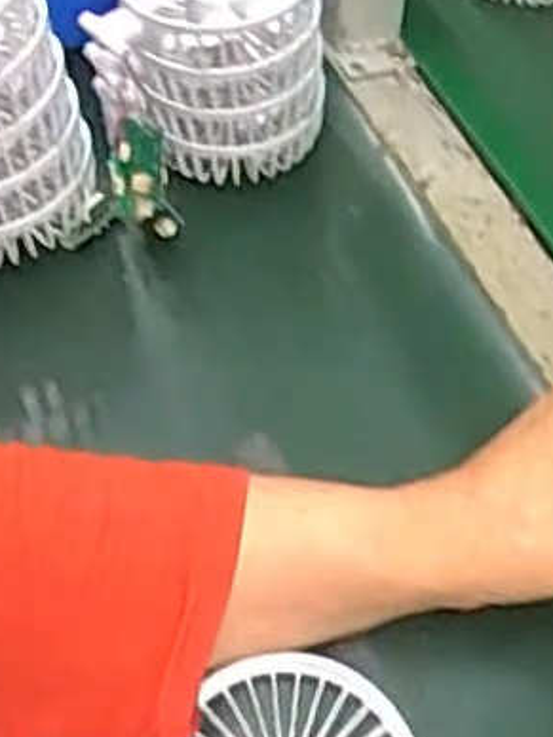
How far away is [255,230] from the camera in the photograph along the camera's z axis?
1.744ft

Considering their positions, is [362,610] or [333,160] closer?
[362,610]

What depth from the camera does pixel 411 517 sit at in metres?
0.38

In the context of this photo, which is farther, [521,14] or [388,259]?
[521,14]

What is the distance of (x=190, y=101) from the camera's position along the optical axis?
503 millimetres

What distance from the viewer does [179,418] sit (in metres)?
0.49

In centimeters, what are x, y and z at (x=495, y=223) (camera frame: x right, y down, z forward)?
(10.5, -7.0, 52.8)

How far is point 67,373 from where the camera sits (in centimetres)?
49.0

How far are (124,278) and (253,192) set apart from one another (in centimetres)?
8.0

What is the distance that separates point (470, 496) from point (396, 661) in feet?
0.23

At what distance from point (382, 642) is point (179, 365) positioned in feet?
0.50

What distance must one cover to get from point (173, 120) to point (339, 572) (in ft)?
0.78

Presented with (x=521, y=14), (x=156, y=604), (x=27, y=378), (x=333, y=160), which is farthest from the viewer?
(x=521, y=14)

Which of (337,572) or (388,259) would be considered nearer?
(337,572)

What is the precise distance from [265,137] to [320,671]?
24.5 centimetres

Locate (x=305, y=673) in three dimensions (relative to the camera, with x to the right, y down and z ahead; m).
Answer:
(0.010, 0.106, 0.408)

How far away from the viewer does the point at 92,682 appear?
36.7 centimetres

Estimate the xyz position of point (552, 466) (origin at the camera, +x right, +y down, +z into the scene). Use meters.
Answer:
(0.093, 0.032, 0.381)

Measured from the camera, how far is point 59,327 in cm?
50.0

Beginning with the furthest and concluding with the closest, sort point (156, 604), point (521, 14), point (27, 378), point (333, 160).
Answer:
point (521, 14) > point (333, 160) > point (27, 378) > point (156, 604)

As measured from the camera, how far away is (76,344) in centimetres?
49.6

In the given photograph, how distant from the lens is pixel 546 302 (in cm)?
50.2

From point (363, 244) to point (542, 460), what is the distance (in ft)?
0.57
